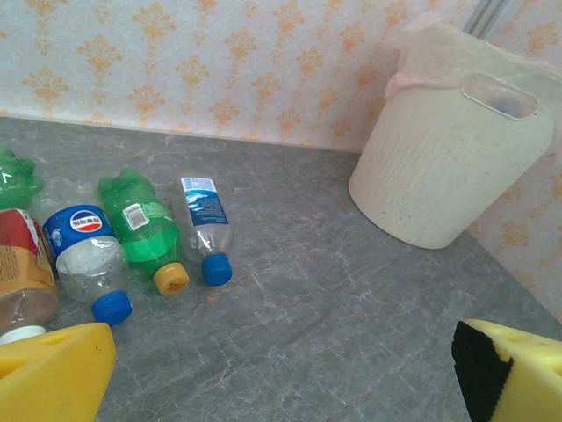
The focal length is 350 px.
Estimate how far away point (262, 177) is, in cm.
59.0
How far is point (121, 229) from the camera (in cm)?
34.3
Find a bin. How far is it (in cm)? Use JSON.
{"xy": [465, 123], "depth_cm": 45.2}
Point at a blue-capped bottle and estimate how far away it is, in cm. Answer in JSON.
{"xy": [89, 257], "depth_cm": 30.3}
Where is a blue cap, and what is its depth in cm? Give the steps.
Position in the image: (111, 308)
Opposite edges: (104, 295), (118, 323)
Size in pixels = √((118 - 104)² + (323 - 295)²) = 31 px
Physical size ≈ 2.8 cm
Depth = focal length · physical size / size in pixels = 350 · 2.8 / 31 = 31.6 cm
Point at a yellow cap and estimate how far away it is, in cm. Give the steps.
Position in the image: (170, 279)
Opposite edges: (157, 287), (185, 270)
Size in pixels = √((185 - 157)² + (287 - 270)²) = 33 px
Physical size ≈ 2.9 cm
Depth = focal length · physical size / size in pixels = 350 · 2.9 / 33 = 30.8 cm
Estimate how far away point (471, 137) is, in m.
0.46
